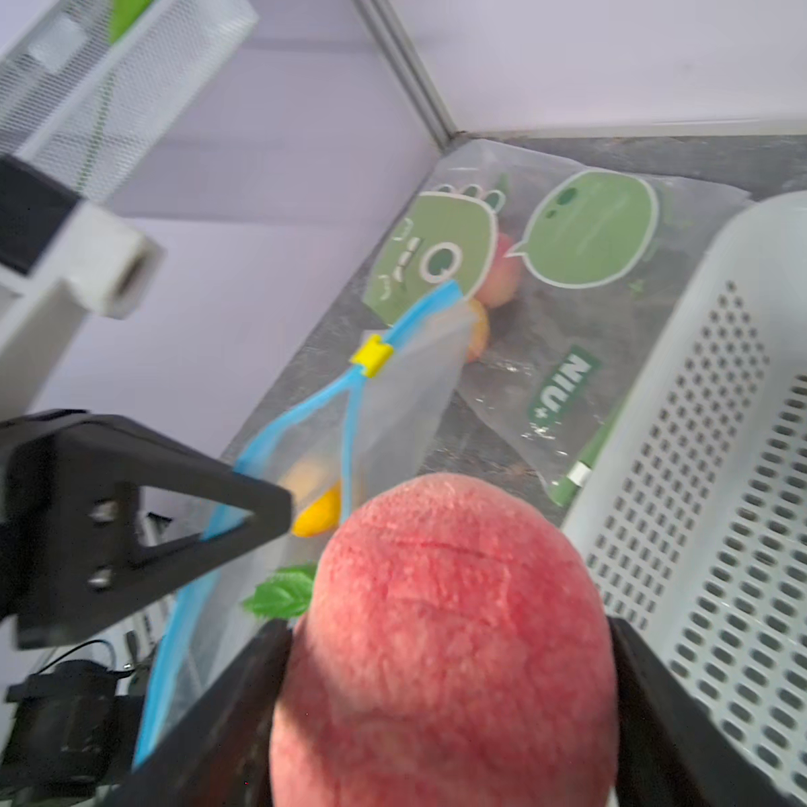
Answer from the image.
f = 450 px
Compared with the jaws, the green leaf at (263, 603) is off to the left.
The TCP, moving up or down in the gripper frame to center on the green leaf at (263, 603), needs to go 1.0 inches down.
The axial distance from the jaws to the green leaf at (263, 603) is 1.2 inches.
